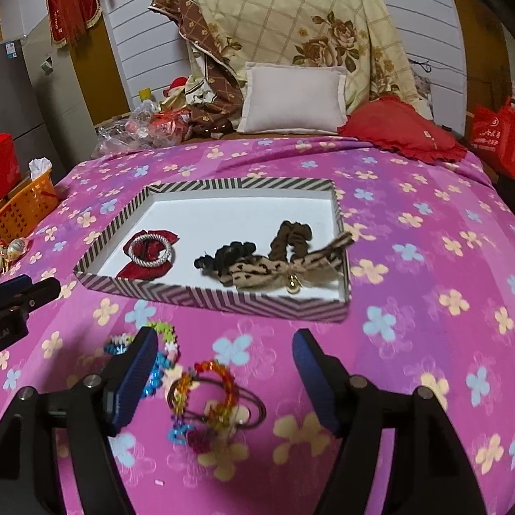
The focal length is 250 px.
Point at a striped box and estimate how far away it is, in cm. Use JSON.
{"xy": [313, 309], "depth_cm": 19.7}
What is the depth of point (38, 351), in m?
0.241
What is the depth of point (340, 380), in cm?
7.6
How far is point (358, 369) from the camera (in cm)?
16.9
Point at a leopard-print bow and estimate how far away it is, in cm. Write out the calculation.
Position in the image: (253, 272)
Edge pixels: (223, 284), (344, 251)
Size in pixels = sqrt((344 - 223)**2 + (284 - 251)**2) = 125 px
True size ~ 12.8 cm
Depth = focal length * true size / size in pixels = 250 * 12.8 / 125 = 25.6 cm
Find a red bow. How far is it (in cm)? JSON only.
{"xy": [147, 251], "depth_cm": 31.4}
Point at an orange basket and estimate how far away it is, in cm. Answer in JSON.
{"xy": [37, 199], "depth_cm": 53.6}
